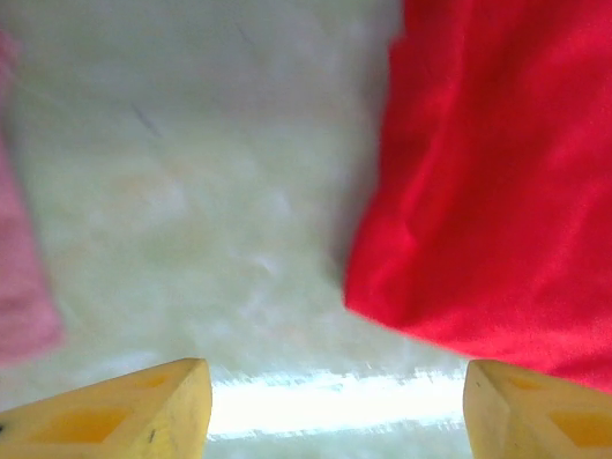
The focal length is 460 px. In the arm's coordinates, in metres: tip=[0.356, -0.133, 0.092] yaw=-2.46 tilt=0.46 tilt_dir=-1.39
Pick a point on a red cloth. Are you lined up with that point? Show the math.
Red cloth: at (539, 142)
Where the gripper would land: (289, 268)
Gap right in the picture ≈ 0.090 m
Gap up in the picture ≈ 0.048 m
Picture right, in the arm's axes = (cos(yaw), sin(yaw)) = (cos(-2.46), sin(-2.46)) = (-0.777, -0.630)
Picture up, in the arm's axes = (-sin(yaw), cos(yaw)) = (0.630, -0.777)
Move = gap right · picture right + gap up · picture up = 0.090 · (-0.777, -0.630) + 0.048 · (0.630, -0.777) = (-0.040, -0.094) m
Goal = tip + move = (0.356, -0.133) + (-0.040, -0.094) = (0.316, -0.227) m
Distance to move = √((-0.040)² + (-0.094)²) = 0.102 m
Lined up (within 0.02 m)? 0.102 ≥ 0.02, so no
